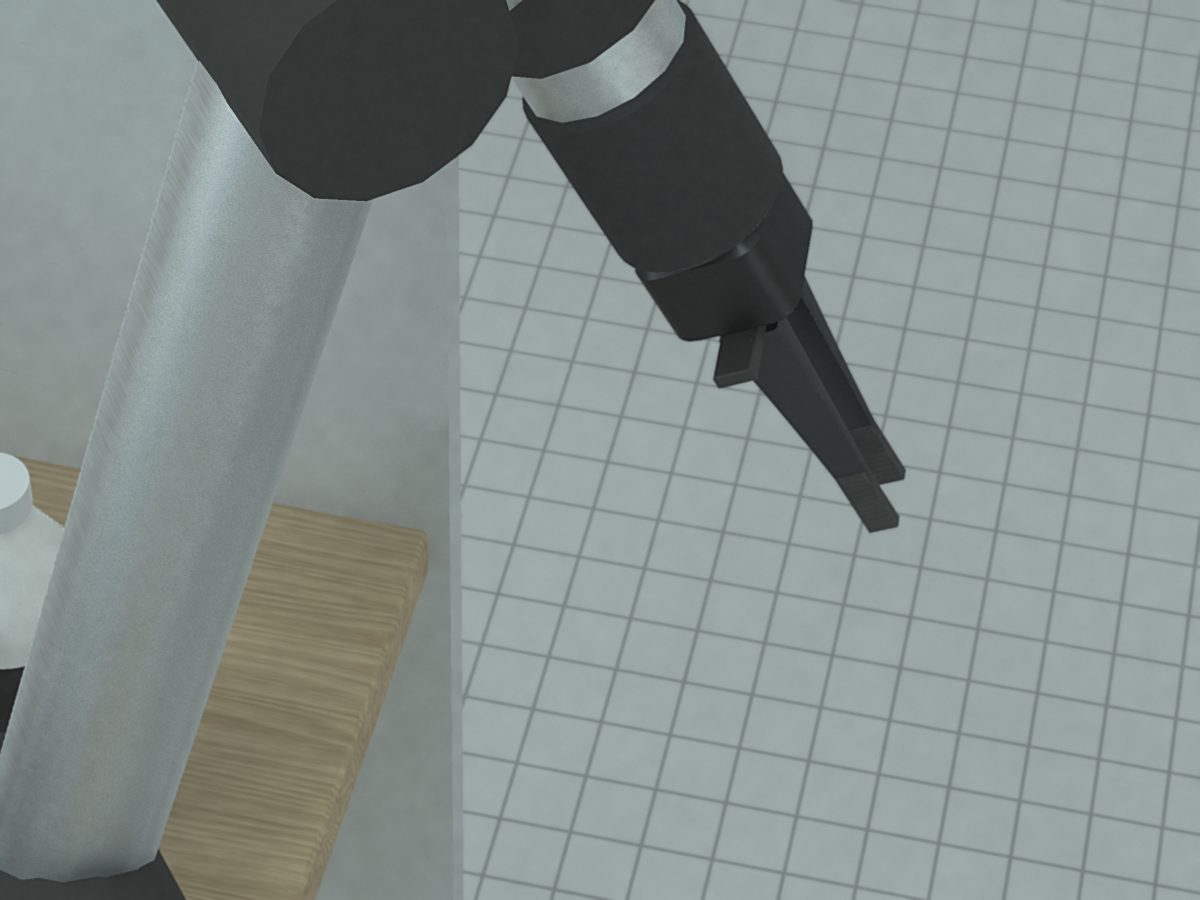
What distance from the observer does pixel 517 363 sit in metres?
2.596

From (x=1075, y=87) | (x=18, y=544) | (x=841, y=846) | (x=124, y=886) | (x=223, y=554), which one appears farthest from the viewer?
(x=1075, y=87)

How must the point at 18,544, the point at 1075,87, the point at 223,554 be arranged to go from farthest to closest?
the point at 1075,87, the point at 18,544, the point at 223,554

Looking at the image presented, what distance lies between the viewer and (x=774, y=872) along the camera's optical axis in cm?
225.8

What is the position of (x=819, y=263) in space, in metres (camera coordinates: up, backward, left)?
(0.154, -2.685, -0.181)

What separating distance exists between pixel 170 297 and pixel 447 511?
17.63 inches

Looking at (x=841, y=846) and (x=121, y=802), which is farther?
(x=841, y=846)

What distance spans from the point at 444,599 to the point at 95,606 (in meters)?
0.422

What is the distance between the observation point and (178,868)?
4.217ft

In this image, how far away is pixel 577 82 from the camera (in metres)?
1.061

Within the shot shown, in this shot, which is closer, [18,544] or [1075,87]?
[18,544]

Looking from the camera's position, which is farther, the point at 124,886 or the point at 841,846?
the point at 841,846

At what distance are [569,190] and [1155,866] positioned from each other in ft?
2.642

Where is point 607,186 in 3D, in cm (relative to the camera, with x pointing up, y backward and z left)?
(8.8, -109.1, -0.3)

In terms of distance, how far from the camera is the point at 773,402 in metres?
1.178

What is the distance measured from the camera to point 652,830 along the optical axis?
7.481 ft

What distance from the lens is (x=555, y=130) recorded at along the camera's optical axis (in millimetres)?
1081

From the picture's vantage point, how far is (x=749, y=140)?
1.102m

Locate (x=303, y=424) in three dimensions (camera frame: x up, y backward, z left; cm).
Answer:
(1.1, -138.1, 12.6)

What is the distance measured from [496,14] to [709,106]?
0.192 metres

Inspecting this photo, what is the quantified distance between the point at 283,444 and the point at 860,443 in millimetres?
294

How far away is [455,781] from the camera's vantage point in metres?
1.545

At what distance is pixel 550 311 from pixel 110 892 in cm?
156.9
